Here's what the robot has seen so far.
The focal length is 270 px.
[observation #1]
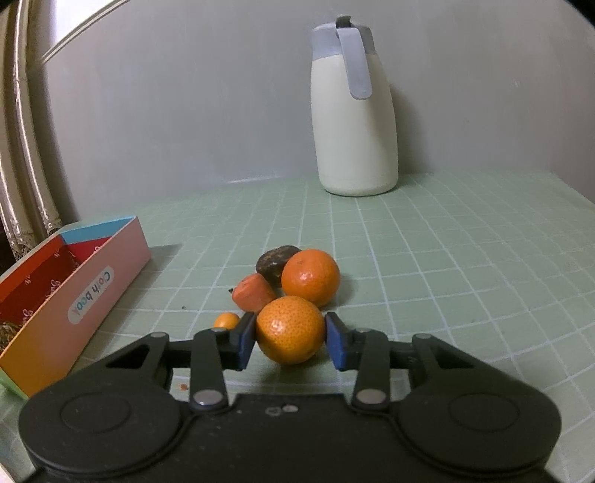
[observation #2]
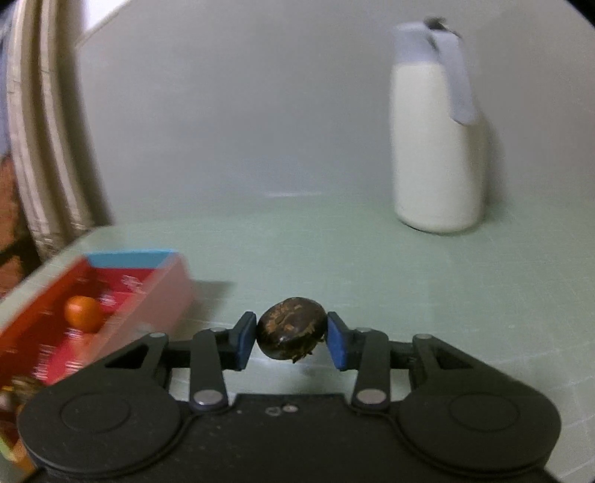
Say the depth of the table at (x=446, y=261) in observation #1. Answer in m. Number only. 0.228
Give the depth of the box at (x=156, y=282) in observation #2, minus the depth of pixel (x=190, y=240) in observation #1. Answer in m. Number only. -0.140
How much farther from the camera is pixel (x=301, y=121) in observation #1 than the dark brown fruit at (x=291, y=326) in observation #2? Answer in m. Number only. 0.360
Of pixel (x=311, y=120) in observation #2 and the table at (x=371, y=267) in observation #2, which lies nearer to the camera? table at (x=371, y=267) in observation #2
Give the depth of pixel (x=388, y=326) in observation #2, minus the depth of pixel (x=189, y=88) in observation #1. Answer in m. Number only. -0.257
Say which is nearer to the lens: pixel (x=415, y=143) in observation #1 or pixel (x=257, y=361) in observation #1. pixel (x=257, y=361) in observation #1
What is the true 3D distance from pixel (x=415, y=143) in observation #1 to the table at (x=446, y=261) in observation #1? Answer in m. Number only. 0.334
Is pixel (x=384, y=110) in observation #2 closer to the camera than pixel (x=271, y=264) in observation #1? No.
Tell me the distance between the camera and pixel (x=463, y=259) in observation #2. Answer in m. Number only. 0.264
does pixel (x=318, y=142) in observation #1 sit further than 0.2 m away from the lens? Yes.
